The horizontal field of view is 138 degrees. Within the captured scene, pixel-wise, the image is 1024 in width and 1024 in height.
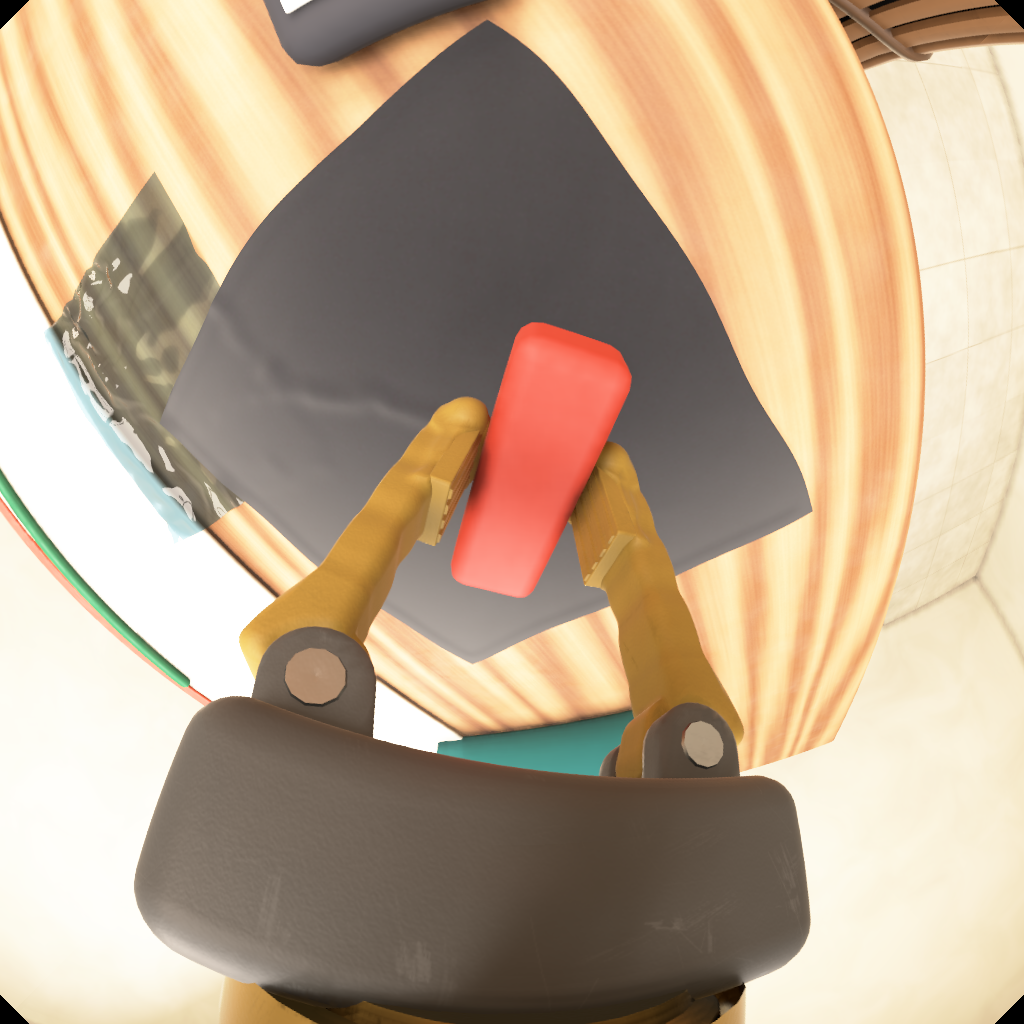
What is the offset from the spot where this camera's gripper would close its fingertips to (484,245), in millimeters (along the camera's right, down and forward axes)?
(-20, -119, 52)

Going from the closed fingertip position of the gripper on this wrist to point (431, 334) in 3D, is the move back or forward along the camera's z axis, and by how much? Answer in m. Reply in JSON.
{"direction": "forward", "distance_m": 0.085}

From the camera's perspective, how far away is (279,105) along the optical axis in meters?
0.128

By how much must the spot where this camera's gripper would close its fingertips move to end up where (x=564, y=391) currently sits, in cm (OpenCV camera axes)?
(0.7, -1.2, -3.7)

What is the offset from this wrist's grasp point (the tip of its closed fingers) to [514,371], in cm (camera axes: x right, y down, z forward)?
(-0.5, -1.7, -3.7)

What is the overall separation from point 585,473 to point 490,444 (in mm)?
27

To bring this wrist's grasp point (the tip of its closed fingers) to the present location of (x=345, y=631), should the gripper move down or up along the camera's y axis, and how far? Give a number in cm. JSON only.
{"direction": "down", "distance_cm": 3.6}

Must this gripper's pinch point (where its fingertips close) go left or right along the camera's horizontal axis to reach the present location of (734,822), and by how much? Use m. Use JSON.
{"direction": "right", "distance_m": 0.023}

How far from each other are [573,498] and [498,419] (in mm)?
31

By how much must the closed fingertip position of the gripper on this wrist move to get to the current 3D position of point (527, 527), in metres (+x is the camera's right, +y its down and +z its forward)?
(-0.001, 0.021, -0.009)

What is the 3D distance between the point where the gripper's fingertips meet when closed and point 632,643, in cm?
6.7

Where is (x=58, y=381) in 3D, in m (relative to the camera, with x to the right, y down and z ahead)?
(-0.427, -0.123, 0.219)

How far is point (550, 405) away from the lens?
0.100 metres

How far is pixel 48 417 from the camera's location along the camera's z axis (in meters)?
0.243

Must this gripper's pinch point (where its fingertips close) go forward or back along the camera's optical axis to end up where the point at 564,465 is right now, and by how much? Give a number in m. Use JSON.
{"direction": "back", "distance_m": 0.024}

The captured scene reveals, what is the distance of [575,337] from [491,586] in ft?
0.278

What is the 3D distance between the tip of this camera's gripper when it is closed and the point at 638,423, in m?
0.137

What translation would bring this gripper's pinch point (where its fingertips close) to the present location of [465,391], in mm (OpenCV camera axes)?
(-33, -54, 106)

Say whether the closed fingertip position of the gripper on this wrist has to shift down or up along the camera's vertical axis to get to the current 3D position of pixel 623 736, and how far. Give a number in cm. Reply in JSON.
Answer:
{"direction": "down", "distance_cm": 6.2}

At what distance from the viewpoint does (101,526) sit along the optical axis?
339 mm
